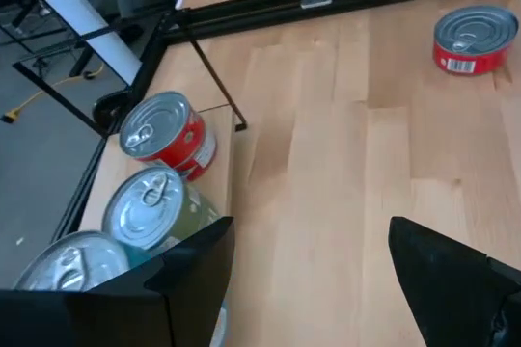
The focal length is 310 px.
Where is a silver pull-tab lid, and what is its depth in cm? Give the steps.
Location: (144, 133)
Edge pixels: (127, 147), (152, 127)
Size in pixels = sqrt((152 - 127)^2 + (147 - 127)^2) = 32 px
Physical size: about 3.3 cm
Depth = focal length * physical size / size in pixels = 310 * 3.3 / 32 = 32.0 cm
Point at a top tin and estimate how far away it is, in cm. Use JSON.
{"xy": [477, 29], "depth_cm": 35.9}
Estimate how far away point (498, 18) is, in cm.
35.4
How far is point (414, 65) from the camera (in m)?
0.400
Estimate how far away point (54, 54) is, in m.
2.417
